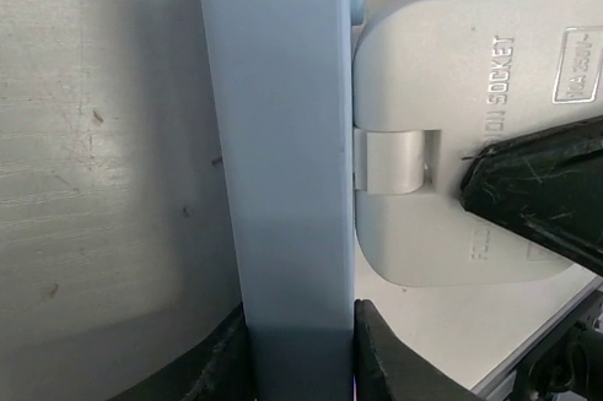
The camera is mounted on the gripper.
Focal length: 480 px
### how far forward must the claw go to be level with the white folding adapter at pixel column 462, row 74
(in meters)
0.008 m.

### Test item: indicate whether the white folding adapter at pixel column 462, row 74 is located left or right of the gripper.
Right.

